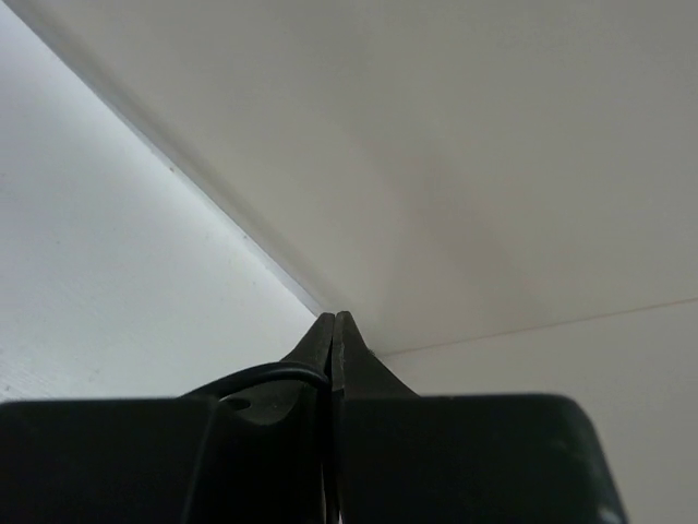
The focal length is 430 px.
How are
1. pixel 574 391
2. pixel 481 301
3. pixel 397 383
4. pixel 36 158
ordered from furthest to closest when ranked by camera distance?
pixel 481 301
pixel 574 391
pixel 36 158
pixel 397 383

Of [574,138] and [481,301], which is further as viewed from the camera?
[481,301]

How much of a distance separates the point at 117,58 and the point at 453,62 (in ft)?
1.201

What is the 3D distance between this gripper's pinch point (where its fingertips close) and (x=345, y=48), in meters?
0.327

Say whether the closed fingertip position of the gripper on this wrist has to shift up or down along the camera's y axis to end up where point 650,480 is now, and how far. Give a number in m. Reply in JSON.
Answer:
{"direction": "down", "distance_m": 0.188}

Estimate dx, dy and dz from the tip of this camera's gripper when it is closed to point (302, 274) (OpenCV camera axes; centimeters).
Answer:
(-6.8, -0.5, 50.3)

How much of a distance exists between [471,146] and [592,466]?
431 mm

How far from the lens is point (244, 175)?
54.3 cm

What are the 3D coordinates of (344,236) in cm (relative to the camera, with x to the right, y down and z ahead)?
(-0.9, -3.8, 57.2)

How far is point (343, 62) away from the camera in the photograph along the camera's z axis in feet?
1.323

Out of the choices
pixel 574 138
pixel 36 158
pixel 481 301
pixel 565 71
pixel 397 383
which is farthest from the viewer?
pixel 481 301

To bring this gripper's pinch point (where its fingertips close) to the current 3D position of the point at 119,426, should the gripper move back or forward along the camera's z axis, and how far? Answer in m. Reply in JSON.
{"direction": "back", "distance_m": 0.117}

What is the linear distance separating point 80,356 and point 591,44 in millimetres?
523

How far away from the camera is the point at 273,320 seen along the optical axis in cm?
59.8

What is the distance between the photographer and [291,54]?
1.349 ft

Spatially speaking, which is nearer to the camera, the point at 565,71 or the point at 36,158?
the point at 565,71

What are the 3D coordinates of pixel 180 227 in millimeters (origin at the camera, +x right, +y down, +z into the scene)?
(-209, -46, 527)

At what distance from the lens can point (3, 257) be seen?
15.09 inches

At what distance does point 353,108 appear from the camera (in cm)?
43.4

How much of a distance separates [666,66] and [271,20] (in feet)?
1.094

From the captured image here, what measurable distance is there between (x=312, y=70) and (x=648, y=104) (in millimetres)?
297

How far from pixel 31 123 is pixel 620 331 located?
2.282ft

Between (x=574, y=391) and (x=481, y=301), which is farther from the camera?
(x=481, y=301)

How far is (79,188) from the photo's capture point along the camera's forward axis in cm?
45.0

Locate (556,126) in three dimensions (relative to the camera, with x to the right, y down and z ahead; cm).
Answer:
(18.7, -12.7, 39.0)

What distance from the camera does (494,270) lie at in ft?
1.767

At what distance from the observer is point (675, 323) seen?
0.488 meters
